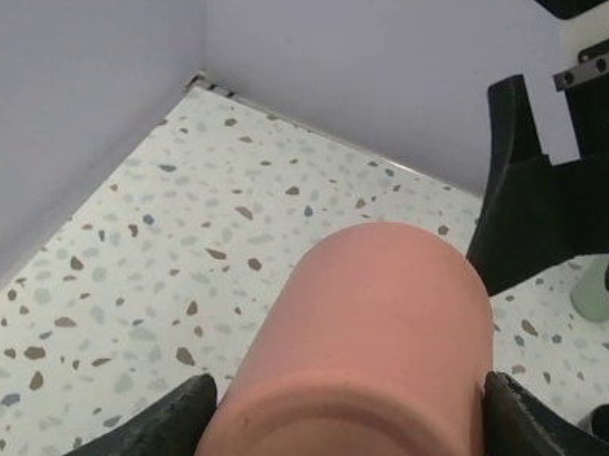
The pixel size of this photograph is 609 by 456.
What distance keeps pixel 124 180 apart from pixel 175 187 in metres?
0.060

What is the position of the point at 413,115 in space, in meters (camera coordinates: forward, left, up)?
(0.860, -0.155, 0.159)

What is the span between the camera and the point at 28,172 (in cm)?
66.0

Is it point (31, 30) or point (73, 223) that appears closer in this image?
point (31, 30)

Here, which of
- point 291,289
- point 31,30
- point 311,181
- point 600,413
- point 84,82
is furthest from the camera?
point 311,181

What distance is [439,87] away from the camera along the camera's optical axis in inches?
32.15

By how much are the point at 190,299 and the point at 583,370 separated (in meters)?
0.462

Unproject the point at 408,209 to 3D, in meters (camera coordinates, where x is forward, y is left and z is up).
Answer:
(0.808, -0.141, 0.025)

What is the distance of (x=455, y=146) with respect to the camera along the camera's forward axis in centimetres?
86.2

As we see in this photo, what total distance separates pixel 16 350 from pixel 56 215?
6.73 inches

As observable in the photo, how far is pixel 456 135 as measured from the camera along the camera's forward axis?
2.788 feet

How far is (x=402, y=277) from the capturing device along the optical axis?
164 millimetres

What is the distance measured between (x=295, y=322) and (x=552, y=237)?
8.12 inches

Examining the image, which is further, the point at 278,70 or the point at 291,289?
the point at 278,70

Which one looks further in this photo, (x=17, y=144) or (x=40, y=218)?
(x=40, y=218)

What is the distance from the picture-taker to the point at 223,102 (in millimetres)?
897

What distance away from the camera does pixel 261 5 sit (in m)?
0.855

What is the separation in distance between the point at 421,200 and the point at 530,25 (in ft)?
0.844

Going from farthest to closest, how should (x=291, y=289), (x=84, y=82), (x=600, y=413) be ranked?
1. (x=84, y=82)
2. (x=600, y=413)
3. (x=291, y=289)

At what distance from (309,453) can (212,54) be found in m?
0.895

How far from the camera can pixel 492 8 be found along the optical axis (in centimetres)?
72.3

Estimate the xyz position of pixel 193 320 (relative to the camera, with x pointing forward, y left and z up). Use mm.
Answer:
(652, 116, -99)

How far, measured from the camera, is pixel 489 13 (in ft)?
2.388
